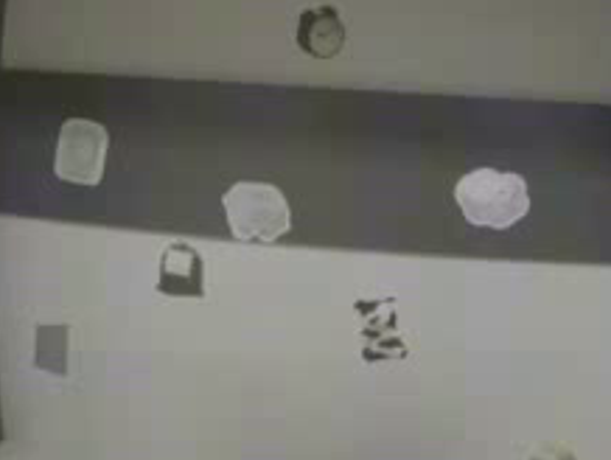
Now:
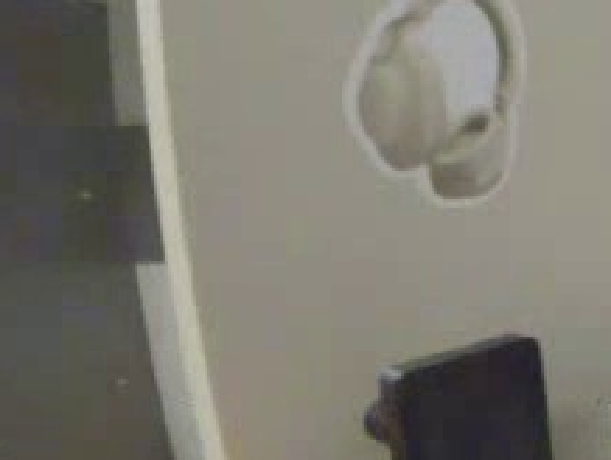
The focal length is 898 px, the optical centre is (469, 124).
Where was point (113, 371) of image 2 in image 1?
out of view
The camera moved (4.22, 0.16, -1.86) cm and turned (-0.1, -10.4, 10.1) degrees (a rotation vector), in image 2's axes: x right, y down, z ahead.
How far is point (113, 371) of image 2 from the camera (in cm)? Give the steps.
Match in image 1: out of view, so can't triangulate
Depth by eye: about 59.7 cm
